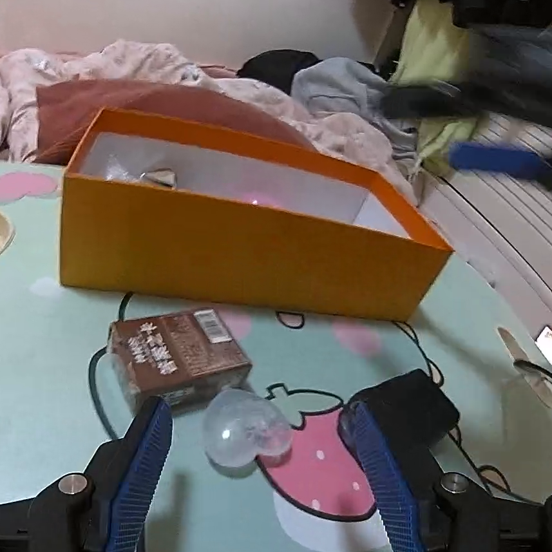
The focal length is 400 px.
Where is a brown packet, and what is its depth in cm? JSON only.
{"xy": [180, 364], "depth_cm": 16.3}
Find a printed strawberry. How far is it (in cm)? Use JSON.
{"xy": [318, 473], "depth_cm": 16.5}
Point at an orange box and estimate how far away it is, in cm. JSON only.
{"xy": [244, 254], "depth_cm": 21.2}
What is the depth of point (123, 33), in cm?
102.5
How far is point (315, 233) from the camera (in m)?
0.210
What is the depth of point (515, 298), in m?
0.758
